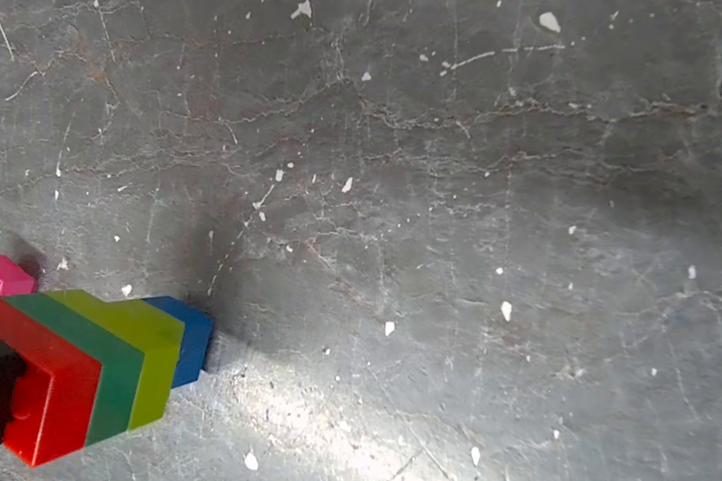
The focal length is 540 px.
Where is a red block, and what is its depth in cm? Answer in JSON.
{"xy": [56, 388], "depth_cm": 18.0}
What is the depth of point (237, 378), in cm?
26.5
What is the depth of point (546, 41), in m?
0.21
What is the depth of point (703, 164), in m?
0.18
